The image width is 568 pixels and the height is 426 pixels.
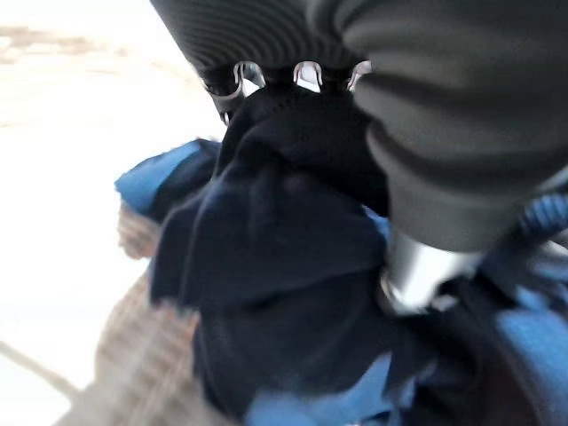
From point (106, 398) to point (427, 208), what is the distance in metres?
0.10

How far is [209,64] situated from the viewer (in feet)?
0.28

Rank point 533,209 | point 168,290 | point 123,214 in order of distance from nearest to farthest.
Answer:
point 533,209
point 168,290
point 123,214

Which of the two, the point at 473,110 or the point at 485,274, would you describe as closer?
the point at 473,110

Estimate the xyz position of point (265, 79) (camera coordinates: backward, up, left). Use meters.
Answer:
(-0.106, 0.057, 0.009)

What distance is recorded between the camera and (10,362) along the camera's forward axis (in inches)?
2.94

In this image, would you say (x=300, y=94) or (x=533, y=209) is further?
(x=300, y=94)

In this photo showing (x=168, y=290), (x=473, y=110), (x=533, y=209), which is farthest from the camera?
(x=168, y=290)

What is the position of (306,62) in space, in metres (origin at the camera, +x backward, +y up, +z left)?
(-0.078, 0.046, -0.005)

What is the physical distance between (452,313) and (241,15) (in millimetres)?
97

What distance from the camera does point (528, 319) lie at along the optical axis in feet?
0.23

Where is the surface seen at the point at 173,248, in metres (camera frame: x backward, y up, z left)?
(-0.090, -0.006, 0.038)

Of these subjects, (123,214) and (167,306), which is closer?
(167,306)

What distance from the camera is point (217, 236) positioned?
8.8cm

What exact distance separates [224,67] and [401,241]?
0.08 meters

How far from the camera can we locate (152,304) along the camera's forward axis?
0.301 feet

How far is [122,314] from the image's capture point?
9.4 cm

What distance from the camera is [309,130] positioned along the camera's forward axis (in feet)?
0.32

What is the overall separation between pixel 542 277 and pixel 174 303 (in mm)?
102

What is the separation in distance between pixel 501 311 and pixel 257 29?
95 mm

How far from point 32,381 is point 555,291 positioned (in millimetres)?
138

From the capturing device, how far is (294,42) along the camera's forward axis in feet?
0.23

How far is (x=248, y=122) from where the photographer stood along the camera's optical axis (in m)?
0.11
